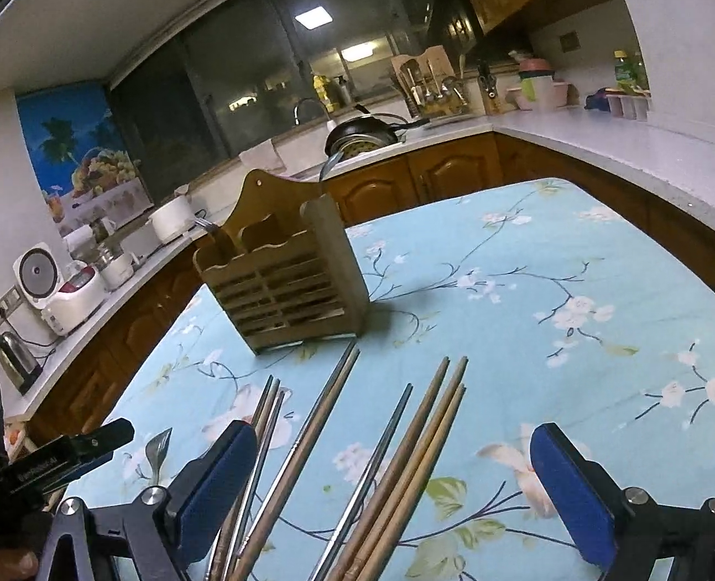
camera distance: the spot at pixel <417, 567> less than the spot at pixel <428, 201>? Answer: Yes.
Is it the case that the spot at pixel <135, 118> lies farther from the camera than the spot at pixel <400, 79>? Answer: Yes.
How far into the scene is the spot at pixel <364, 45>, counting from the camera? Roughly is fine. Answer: About 1.6 m.
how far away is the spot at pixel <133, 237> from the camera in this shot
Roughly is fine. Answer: About 1.6 m.
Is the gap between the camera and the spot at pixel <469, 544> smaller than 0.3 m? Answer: Yes.
